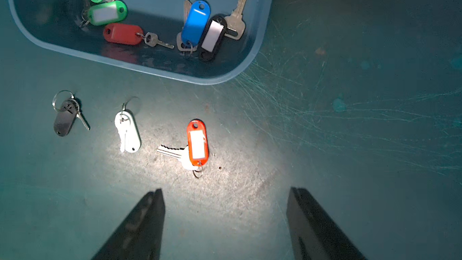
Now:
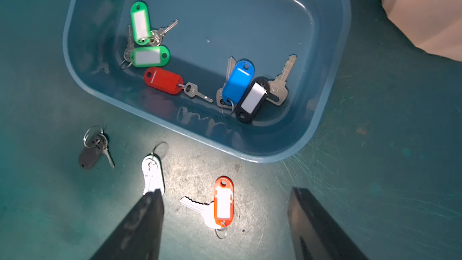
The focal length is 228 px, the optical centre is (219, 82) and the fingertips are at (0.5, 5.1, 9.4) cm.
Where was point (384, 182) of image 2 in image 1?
[347, 97]
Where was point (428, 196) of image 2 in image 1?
[389, 103]
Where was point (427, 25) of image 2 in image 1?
out of view
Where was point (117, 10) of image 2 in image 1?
out of view
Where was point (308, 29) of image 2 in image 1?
out of view
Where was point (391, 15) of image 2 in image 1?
out of view
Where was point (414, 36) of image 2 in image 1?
out of view
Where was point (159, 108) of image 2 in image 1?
[121, 57]
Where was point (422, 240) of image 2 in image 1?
[387, 146]
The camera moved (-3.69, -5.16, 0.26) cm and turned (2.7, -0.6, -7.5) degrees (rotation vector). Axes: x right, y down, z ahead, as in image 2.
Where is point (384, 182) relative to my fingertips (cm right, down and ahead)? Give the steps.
Same point in image 1: (347, 97)
Lens distortion: small, but non-square pixels can throw off triangulation
Estimated depth ~ 23.1 cm
Right of the camera ~ 16.8 cm
Down from the camera ~ 9.5 cm
Offset = (right, down, depth) - fingertips = (16.8, 9.5, 23.1) - (0.5, 5.1, 9.4) = (16.3, 4.4, 13.7) cm
Is that point where the fingertips would close? no
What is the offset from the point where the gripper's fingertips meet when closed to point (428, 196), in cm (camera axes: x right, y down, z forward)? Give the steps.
Same point in image 1: (389, 103)
Lens distortion: small, but non-square pixels can throw off triangulation
Estimated depth ~ 22.5 cm
Right of the camera ~ 20.7 cm
Down from the camera ~ 10.6 cm
Offset = (right, down, depth) - fingertips = (20.7, 10.6, 22.5) - (0.5, 5.1, 9.4) = (20.2, 5.5, 13.1) cm
Is that point where the fingertips would close? no
